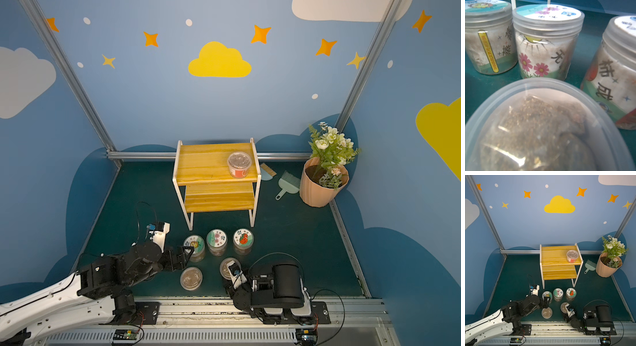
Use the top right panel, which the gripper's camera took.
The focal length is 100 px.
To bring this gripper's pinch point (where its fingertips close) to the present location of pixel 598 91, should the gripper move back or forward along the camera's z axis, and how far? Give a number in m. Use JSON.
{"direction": "forward", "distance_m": 0.027}

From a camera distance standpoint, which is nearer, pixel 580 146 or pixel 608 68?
pixel 580 146

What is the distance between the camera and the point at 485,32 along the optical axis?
0.373 feet

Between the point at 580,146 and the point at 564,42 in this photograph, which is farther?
the point at 564,42

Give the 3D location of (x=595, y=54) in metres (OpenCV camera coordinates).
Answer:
(0.052, -0.035, 0.122)

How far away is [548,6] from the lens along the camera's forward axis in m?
0.14

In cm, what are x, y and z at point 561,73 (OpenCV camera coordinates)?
(1.5, -1.7, 14.5)

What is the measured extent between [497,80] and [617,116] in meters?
0.17

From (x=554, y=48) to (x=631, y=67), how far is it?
71 mm

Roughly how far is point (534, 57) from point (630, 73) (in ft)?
0.31

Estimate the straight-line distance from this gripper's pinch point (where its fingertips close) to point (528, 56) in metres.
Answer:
0.09

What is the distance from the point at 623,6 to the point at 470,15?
23.20 inches

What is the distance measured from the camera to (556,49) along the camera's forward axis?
11.4 cm

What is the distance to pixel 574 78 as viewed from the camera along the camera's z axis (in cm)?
18.1

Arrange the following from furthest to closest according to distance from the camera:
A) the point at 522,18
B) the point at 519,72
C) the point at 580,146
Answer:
the point at 519,72 → the point at 522,18 → the point at 580,146

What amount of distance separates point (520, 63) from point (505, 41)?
39 mm

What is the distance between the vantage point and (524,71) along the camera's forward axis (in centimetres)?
14.3

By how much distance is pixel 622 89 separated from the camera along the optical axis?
104 millimetres

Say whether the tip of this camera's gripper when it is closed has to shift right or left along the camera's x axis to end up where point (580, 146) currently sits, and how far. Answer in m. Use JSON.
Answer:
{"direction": "right", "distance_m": 0.035}

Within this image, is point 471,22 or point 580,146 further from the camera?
point 471,22

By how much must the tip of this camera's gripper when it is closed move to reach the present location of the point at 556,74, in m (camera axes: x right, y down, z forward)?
(0.022, -0.061, 0.045)

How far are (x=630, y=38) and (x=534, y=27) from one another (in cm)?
8.7

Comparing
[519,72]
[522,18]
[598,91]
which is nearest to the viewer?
[522,18]

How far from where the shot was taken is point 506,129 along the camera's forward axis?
69 mm

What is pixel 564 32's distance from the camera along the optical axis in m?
0.11

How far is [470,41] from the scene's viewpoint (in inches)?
4.64

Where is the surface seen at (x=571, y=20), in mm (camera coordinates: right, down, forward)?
(22, -66, 107)
